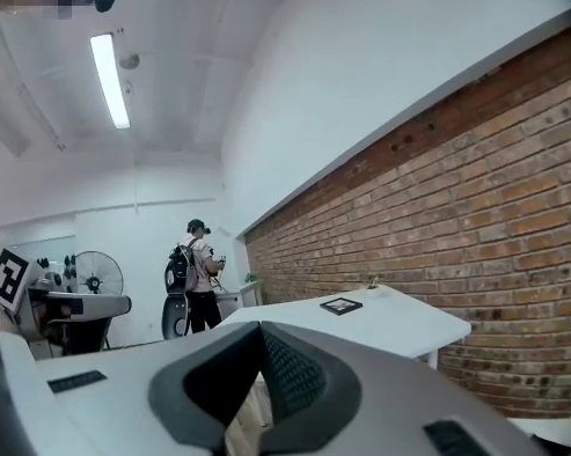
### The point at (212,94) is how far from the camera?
Maybe 180.2 cm.

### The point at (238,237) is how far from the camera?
Maybe 256.6 cm.

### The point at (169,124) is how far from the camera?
Maybe 207.4 cm.

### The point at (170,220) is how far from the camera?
Maybe 226.8 cm.

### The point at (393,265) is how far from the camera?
Maybe 78.8 cm.

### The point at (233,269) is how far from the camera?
Maybe 254.2 cm.

